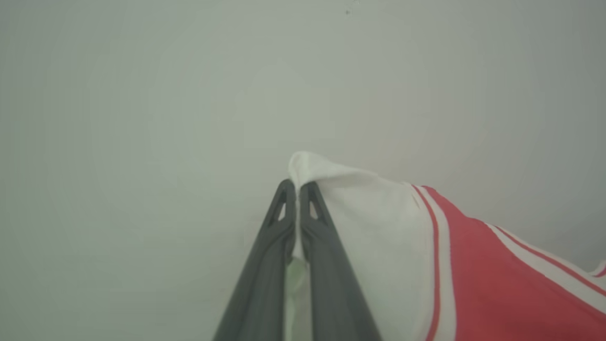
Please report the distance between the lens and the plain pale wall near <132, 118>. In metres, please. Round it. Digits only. 0.25
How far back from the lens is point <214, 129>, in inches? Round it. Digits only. 10
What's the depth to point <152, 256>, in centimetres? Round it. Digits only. 28
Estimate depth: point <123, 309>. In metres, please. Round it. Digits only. 0.30
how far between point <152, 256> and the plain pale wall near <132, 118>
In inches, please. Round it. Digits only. 6
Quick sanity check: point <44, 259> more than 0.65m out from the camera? no
